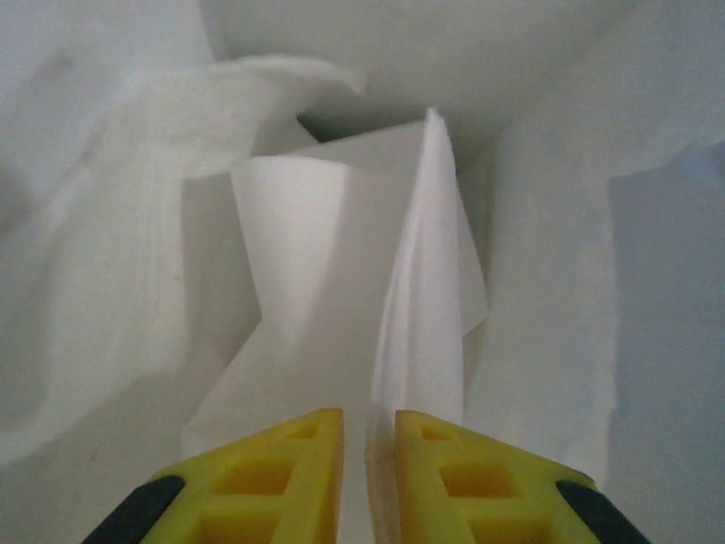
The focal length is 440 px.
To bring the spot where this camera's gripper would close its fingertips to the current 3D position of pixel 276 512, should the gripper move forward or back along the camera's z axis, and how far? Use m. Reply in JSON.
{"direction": "back", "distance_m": 0.036}

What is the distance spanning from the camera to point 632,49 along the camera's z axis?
10.4cm

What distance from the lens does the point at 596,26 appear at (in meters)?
0.113

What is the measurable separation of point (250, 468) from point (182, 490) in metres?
0.012

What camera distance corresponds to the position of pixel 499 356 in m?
0.166

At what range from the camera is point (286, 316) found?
0.140m

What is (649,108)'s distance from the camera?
0.099 metres

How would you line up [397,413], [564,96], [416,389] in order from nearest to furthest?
[397,413], [416,389], [564,96]

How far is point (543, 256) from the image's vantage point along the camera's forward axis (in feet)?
0.468

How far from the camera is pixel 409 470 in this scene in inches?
2.61

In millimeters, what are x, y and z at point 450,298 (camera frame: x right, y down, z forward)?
(27, 8, 133)

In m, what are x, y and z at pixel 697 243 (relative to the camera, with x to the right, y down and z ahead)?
(0.066, -0.006, 0.086)

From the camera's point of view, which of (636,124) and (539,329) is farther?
(539,329)

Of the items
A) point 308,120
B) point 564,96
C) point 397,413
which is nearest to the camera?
point 397,413

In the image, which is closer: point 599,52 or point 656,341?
point 656,341

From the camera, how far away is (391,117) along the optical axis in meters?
0.180

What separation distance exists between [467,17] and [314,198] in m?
0.066

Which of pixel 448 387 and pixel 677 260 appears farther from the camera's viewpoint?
pixel 448 387

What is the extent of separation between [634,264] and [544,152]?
0.060 meters

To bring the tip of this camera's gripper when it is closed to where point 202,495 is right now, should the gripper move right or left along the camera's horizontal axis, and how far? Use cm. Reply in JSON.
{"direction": "left", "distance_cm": 2.3}

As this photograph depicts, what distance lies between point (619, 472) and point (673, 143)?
0.074 m

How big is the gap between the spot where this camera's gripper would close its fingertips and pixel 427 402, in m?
0.030

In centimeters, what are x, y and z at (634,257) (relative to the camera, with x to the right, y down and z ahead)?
(6.3, -0.3, 10.2)

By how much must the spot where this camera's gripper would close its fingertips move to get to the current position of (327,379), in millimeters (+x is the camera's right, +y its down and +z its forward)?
(-12, -1, 45)

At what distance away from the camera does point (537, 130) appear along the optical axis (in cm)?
15.2

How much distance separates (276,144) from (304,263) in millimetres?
65

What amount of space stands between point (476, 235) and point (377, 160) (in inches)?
2.76
